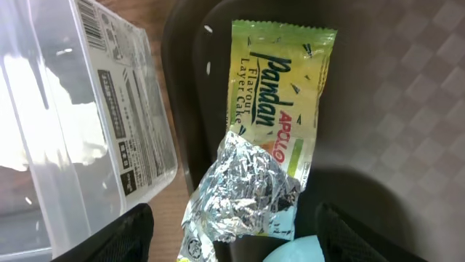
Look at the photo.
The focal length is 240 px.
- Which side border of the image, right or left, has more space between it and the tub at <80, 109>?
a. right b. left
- a
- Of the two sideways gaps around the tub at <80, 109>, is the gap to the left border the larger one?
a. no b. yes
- a
